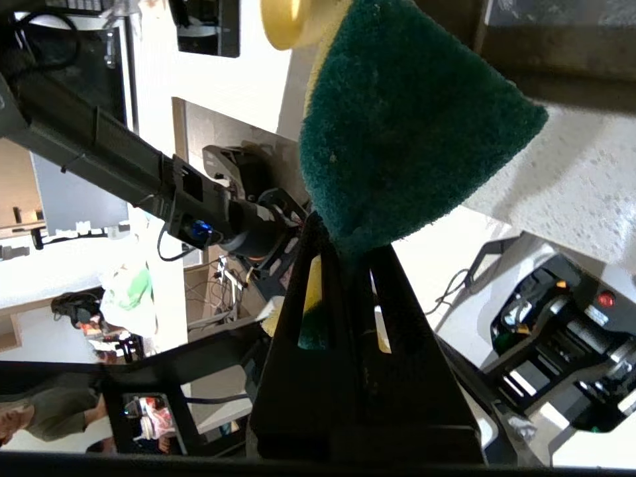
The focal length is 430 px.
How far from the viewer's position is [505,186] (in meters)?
0.364

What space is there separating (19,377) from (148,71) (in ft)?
3.669

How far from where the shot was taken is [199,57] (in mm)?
846

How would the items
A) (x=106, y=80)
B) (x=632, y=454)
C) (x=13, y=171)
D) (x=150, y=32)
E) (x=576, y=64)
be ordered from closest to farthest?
1. (x=576, y=64)
2. (x=632, y=454)
3. (x=150, y=32)
4. (x=106, y=80)
5. (x=13, y=171)

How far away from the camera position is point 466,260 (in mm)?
1202

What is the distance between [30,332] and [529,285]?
16.511ft

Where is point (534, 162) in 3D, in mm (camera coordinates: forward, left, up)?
(340, -169, 60)

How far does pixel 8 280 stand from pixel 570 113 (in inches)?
138.77

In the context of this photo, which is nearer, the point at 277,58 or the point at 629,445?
the point at 277,58

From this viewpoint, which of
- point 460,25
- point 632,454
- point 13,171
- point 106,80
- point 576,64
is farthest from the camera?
point 13,171

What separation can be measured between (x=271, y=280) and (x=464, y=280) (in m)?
0.675

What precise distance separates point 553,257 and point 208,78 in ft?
2.761

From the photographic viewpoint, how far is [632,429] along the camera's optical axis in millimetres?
885

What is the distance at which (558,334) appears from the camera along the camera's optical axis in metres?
0.993

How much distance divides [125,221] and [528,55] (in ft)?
5.484

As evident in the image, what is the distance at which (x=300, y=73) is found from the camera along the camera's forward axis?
0.577m

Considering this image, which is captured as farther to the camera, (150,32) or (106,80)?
(106,80)

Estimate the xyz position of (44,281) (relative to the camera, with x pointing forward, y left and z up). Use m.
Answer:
(3.034, 2.001, -0.312)

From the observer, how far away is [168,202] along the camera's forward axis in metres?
0.526

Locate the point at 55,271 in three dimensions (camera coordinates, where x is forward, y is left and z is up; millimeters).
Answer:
(3076, 1947, -247)

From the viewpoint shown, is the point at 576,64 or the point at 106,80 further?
the point at 106,80

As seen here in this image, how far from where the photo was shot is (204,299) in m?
3.549

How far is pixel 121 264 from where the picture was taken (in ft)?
5.276
